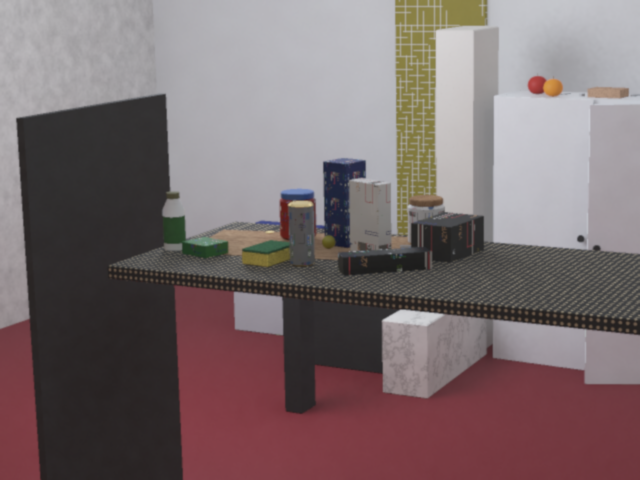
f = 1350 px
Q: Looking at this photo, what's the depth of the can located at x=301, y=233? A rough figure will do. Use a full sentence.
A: The camera is separated from the can located at x=301, y=233 by 2.8 m.
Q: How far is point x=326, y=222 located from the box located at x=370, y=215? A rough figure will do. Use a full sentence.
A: A string stretched from point x=326, y=222 to the box located at x=370, y=215 would measure 0.2 m.
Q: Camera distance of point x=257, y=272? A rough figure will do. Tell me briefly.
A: The camera sees point x=257, y=272 at a depth of 2.8 m.
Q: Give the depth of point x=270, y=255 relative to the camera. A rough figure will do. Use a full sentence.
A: The distance between the camera and point x=270, y=255 comes out to 2.8 m.
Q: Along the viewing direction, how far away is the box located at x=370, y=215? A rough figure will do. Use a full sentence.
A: The distance from the camera to the box located at x=370, y=215 is 2.9 m.
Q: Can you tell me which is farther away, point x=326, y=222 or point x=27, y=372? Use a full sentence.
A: Of point x=326, y=222 and point x=27, y=372, the more remote from the camera is point x=27, y=372.
